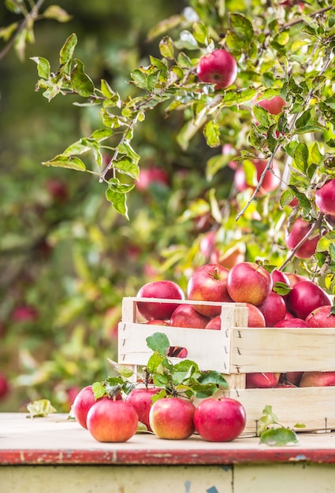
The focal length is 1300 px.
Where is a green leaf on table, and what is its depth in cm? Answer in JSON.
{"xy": [279, 437], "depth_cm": 184.2}
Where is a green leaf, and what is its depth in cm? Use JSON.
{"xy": [66, 162], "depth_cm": 202.4}
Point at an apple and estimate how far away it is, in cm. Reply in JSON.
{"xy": [209, 287], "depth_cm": 204.7}
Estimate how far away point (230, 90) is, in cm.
215.5
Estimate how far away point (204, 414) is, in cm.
187.1
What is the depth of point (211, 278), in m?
2.06
